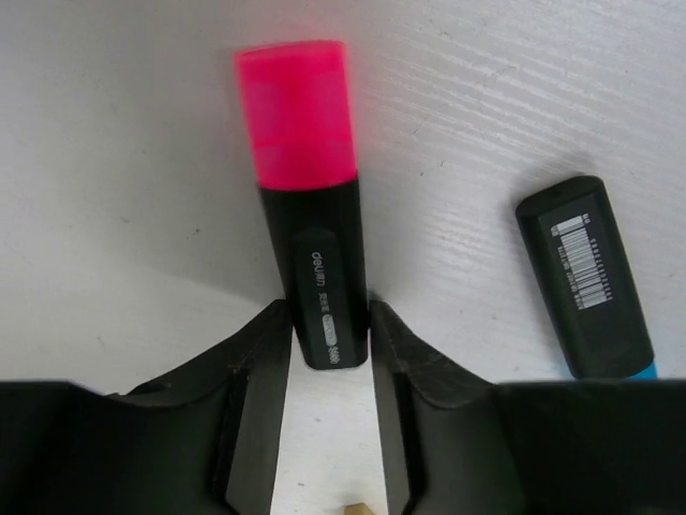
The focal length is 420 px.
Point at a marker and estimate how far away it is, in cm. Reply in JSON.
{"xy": [294, 90], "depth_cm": 9.4}
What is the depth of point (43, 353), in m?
0.170
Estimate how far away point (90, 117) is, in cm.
11.4
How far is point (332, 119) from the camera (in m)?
0.099
